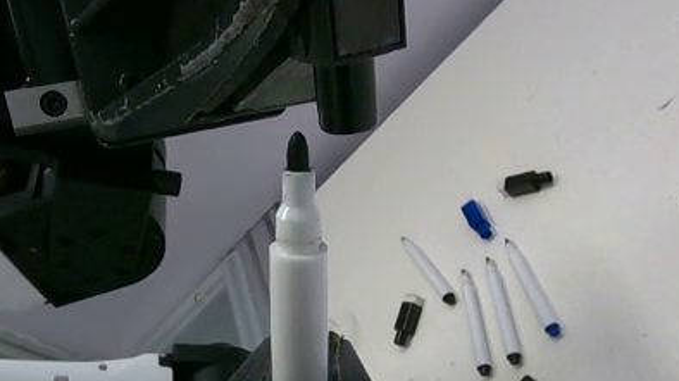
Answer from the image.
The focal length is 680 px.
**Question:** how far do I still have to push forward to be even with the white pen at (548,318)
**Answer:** Approx. 17.6cm

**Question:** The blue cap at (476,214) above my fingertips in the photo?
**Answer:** Yep

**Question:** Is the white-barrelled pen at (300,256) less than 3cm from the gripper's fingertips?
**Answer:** Nope

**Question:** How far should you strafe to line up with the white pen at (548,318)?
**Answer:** Right by 14.5cm

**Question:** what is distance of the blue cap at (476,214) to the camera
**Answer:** Approx. 50.9cm

